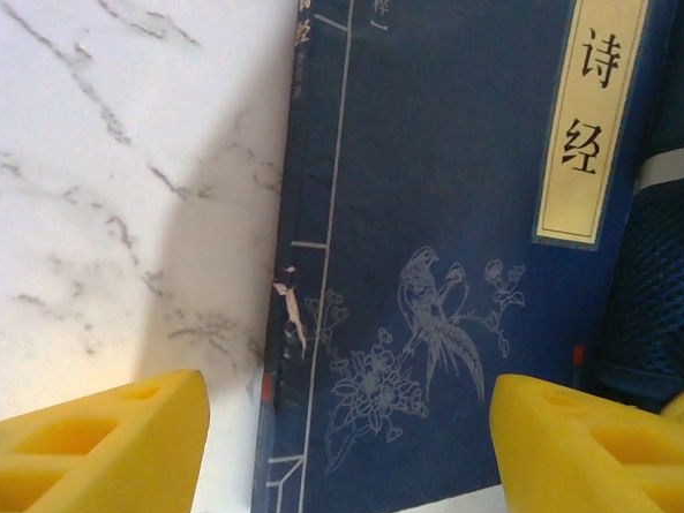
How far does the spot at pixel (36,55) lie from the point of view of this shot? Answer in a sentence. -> From the viewpoint of this photo, the spot at pixel (36,55) is 82 millimeters away.
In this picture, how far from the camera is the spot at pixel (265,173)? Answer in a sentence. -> The spot at pixel (265,173) appears at a camera distance of 108 millimeters.
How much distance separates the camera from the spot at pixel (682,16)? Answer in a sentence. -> The spot at pixel (682,16) appears at a camera distance of 159 millimeters.
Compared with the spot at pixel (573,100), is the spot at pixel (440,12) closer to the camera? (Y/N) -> Y
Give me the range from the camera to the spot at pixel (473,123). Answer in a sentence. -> From the lens, the spot at pixel (473,123) is about 122 millimeters away.
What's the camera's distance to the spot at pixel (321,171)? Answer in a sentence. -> From the viewpoint of this photo, the spot at pixel (321,171) is 103 millimeters away.
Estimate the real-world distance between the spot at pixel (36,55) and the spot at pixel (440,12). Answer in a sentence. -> The real-world distance between the spot at pixel (36,55) and the spot at pixel (440,12) is approximately 91 millimeters.
